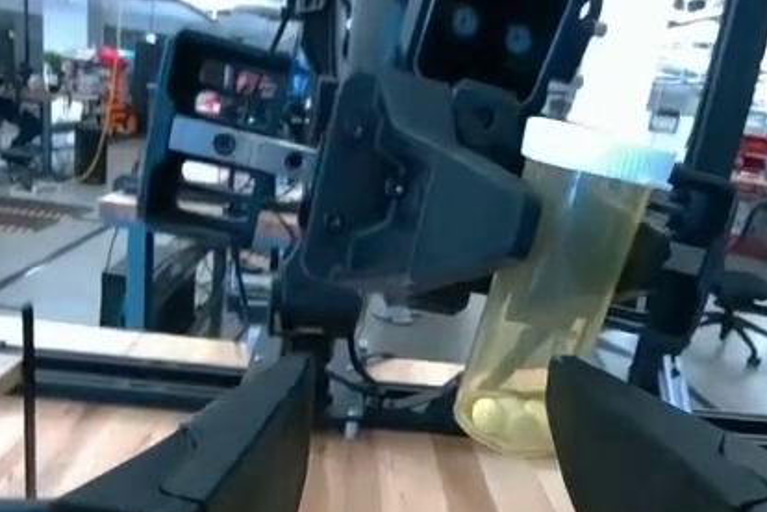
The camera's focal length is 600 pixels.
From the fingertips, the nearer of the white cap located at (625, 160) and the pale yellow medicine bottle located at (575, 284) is the pale yellow medicine bottle.
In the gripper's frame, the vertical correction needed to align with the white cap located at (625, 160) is 1.3 inches up.
